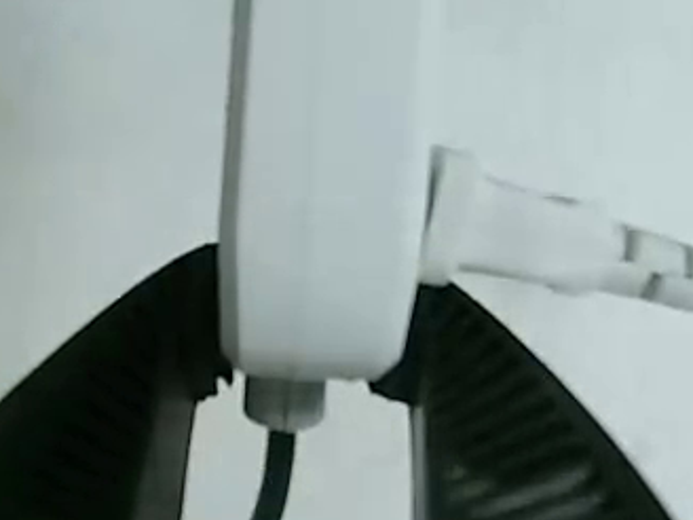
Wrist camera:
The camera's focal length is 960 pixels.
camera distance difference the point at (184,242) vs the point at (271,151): 7 inches
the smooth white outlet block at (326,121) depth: 4 inches
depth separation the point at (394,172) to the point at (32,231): 7 inches
